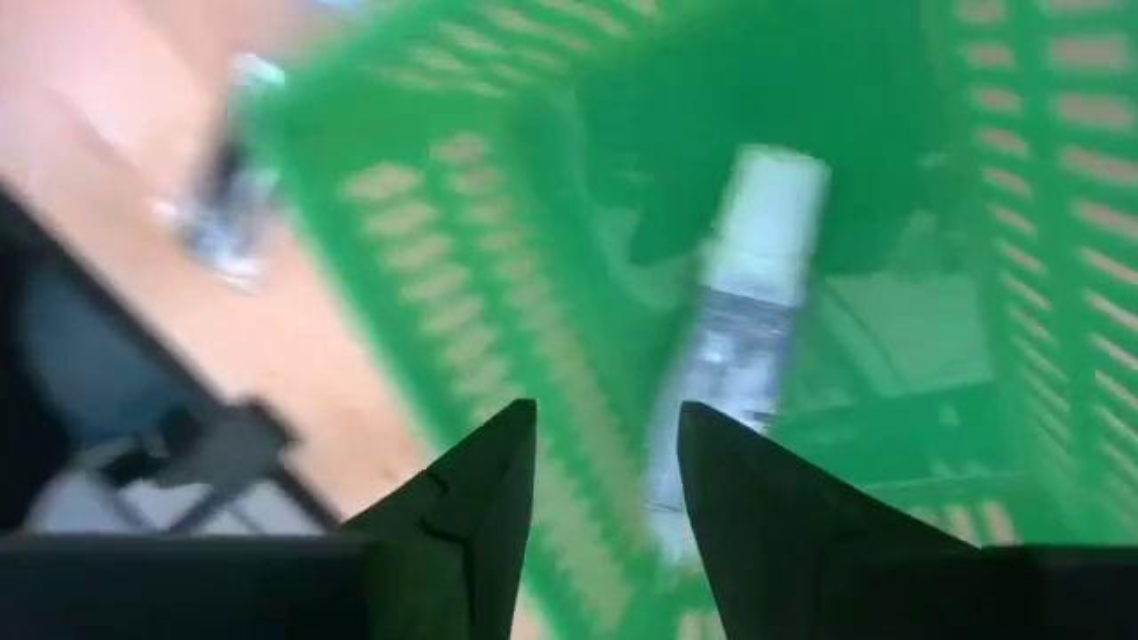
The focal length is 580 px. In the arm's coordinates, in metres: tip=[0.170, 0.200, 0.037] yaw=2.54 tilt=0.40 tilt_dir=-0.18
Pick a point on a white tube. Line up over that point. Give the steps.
White tube: at (747, 304)
Spot straight below the gripper: (666, 322)
Offset right in the picture ≈ 0.019 m
Offset up in the picture ≈ 0.015 m
Picture right, in the arm's axes = (cos(yaw), sin(yaw)) = (cos(2.54), sin(2.54)) = (-0.824, 0.566)
Picture up, in the arm's axes = (-sin(yaw), cos(yaw)) = (-0.566, -0.824)
Move = offset right × picture right + offset up × picture up = 0.019 × (-0.824, 0.566) + 0.015 × (-0.566, -0.824) = (-0.024, -0.002) m
Goal = tip + move = (0.170, 0.200) + (-0.024, -0.002) = (0.146, 0.198) m
Length of the move = √((-0.024)² + (-0.002)²) = 0.024 m
Lined up already (within 0.02 m)? 0.024 ≥ 0.02, so no
